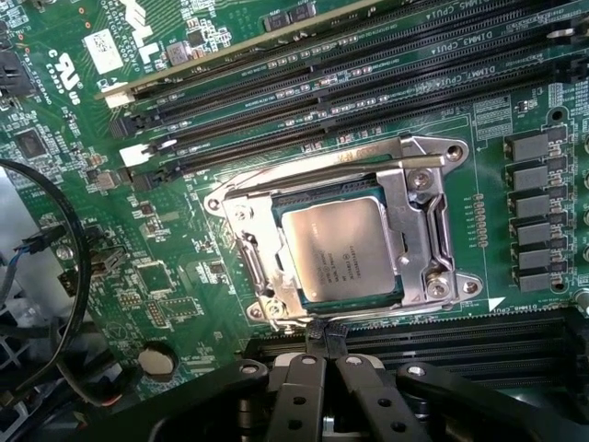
closest between point [545, 321] and point [25, 188] = point [545, 321]
depth offset point [113, 198] relative to point [392, 387] (cm) = 7.1
point [457, 89] depth estimate (cm) = 11.3
depth at point [352, 299] (cm) = 15.4
point [396, 113] z distance from camera (cm) = 12.2
